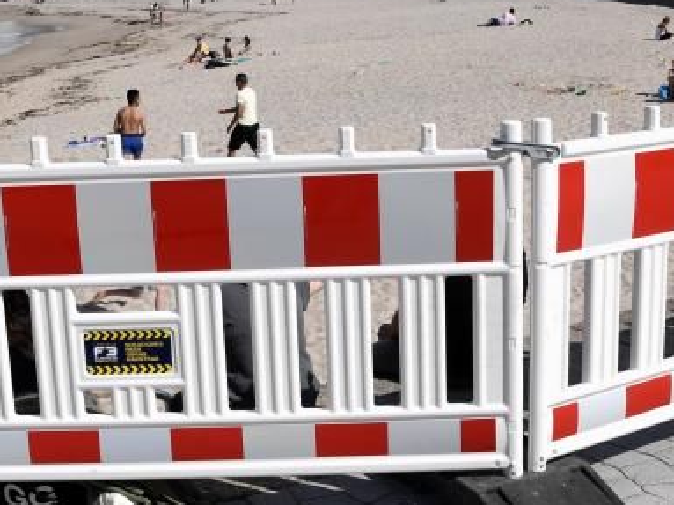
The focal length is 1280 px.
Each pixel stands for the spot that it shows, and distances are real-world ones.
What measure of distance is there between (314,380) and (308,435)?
505 millimetres

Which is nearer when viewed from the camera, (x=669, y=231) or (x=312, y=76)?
(x=669, y=231)

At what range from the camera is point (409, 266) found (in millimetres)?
4059

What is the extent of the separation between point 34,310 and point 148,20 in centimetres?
6401

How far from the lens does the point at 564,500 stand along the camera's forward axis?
414cm

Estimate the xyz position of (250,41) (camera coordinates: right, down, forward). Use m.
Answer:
(-2.98, -7.32, 44.32)

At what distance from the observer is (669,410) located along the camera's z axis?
4.59 metres

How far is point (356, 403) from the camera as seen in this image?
418cm

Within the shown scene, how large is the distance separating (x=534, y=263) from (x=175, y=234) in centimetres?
114

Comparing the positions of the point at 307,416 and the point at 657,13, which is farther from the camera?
the point at 657,13

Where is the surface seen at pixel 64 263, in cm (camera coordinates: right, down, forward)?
(-87, 3, 407)

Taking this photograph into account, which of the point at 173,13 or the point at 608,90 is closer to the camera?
the point at 608,90

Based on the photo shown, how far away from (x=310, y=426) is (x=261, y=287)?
488 millimetres

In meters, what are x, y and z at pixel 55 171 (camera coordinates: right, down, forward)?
(-0.88, -0.25, 3.99)

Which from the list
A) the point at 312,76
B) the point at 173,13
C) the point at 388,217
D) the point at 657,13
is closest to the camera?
the point at 388,217

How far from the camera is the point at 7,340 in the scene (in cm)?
431

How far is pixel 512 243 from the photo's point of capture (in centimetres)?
408

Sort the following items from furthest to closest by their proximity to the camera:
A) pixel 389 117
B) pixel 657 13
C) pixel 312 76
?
1. pixel 657 13
2. pixel 312 76
3. pixel 389 117

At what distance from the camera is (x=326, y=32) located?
47595 millimetres

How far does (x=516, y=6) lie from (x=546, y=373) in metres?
52.2

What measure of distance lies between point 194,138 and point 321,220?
48 cm

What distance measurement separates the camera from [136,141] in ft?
52.3

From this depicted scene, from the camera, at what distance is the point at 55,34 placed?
60739mm
